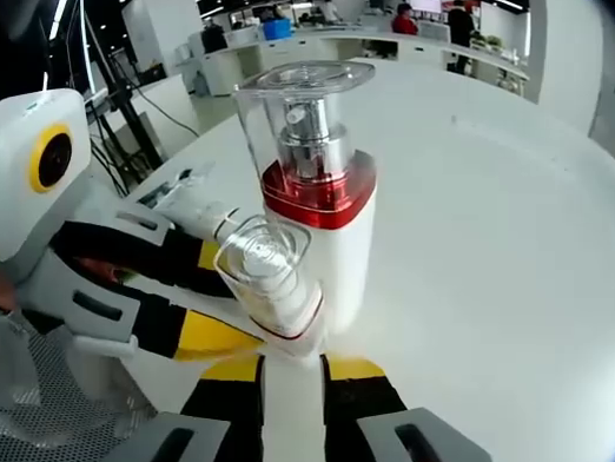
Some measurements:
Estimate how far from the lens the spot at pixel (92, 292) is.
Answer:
7.7 centimeters.
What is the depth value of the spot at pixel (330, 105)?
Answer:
6.7 centimeters.
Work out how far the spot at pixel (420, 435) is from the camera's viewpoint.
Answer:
4.5 centimeters.
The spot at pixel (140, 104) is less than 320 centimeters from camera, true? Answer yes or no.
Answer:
Yes.
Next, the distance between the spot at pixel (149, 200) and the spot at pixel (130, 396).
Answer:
27.8 centimeters.
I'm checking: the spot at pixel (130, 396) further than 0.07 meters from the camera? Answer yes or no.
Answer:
Yes.
